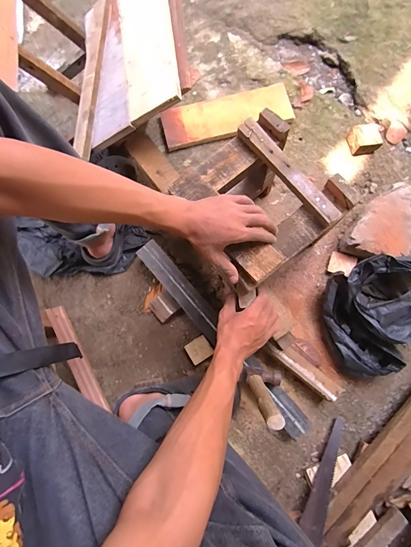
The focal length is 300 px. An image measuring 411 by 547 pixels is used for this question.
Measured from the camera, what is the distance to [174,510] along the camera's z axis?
26.7cm

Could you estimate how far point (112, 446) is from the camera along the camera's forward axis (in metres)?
0.375

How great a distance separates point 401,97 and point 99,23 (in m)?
0.816

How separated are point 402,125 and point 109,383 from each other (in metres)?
1.031

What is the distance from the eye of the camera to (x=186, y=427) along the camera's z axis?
13.58 inches

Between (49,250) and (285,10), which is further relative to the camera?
(285,10)

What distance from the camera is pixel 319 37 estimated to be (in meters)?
0.902

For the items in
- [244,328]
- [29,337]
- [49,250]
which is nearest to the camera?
[29,337]

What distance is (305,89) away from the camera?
847 mm

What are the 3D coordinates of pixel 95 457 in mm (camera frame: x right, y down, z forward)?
(-127, 211, 343)

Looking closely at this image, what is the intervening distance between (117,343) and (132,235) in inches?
10.95

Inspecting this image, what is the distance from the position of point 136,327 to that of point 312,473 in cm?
50.7

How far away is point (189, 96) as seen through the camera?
0.846 m

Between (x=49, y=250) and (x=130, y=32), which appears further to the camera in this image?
(x=49, y=250)

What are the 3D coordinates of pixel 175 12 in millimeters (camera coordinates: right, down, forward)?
(-59, -513, 584)

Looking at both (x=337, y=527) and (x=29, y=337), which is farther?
(x=337, y=527)

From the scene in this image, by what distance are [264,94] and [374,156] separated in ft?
1.137

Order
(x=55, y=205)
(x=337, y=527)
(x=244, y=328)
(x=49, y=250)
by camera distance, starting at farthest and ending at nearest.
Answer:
1. (x=49, y=250)
2. (x=337, y=527)
3. (x=244, y=328)
4. (x=55, y=205)

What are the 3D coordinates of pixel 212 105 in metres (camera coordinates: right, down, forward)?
(0.019, -0.462, 0.817)

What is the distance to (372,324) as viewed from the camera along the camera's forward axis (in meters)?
0.631

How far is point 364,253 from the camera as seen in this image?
0.694 m

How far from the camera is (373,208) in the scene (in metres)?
0.703

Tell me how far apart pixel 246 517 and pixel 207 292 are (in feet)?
1.590
